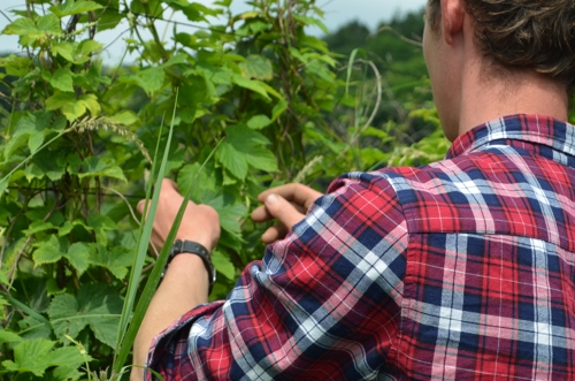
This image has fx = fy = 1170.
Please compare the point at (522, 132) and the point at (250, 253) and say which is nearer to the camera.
The point at (522, 132)
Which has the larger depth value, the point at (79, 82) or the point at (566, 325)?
The point at (79, 82)
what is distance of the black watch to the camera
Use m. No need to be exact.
Approximately 1.5 m
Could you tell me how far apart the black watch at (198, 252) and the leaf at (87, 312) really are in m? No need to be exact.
Approximately 0.2 m
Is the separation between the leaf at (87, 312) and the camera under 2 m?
Yes
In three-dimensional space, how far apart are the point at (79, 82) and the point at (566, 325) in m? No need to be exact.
Approximately 0.7 m
